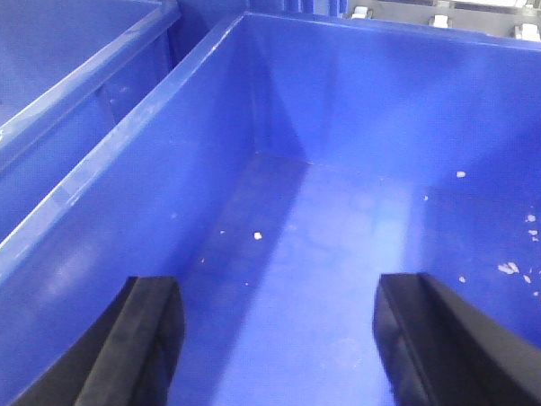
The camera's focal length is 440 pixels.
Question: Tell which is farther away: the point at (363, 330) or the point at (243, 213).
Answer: The point at (243, 213).

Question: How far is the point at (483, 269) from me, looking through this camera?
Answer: 41.6 cm.

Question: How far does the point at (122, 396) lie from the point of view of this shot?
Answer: 9.4 cm.

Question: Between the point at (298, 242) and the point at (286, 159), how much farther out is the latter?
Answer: 8.9 cm.

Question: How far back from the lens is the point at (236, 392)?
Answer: 33.9 cm.

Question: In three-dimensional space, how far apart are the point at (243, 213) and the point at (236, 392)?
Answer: 18.3 cm.

